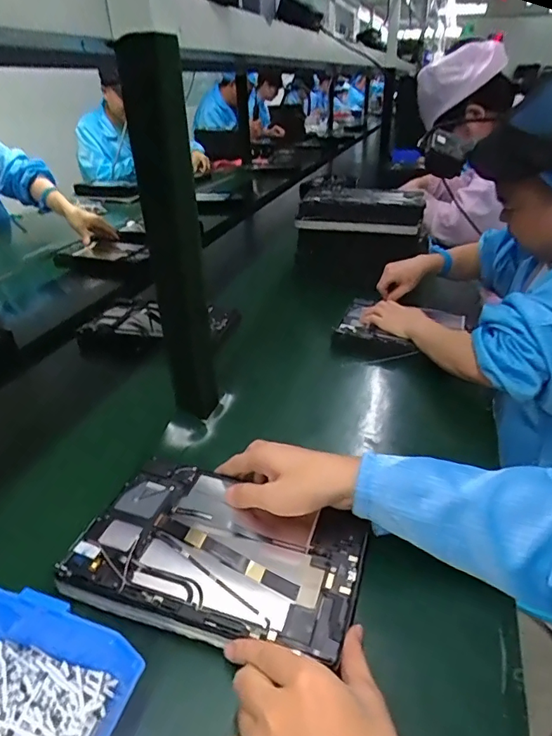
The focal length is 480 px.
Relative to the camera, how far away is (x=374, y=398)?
2.148ft

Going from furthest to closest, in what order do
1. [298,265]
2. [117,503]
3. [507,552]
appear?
[298,265]
[117,503]
[507,552]

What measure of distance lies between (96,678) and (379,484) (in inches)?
10.05

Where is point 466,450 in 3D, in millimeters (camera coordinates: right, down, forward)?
(278, 120, 693)

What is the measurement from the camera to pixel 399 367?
70.4 cm

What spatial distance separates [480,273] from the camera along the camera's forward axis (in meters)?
0.88

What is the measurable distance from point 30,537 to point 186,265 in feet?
2.00

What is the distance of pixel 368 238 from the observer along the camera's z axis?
3.007 feet

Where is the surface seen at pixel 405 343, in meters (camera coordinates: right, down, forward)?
(0.194, -0.037, 0.713)

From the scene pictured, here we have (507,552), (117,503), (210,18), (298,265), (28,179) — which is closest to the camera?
(507,552)

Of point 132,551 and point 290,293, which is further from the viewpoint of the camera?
point 290,293

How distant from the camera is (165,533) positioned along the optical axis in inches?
17.05

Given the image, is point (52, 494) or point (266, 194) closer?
point (52, 494)

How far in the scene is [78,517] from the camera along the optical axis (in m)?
0.84

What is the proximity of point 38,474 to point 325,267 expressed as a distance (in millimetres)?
669

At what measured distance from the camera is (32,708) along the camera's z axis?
1.080 feet

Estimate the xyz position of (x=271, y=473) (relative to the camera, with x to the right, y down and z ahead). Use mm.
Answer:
(-4, 97, 437)

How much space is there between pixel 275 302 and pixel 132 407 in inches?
17.44

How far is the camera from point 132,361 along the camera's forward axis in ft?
2.65

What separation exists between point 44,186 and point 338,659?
141.6cm

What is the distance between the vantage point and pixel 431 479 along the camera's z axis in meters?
0.40

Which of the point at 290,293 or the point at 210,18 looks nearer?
the point at 210,18

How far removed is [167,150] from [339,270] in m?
0.58
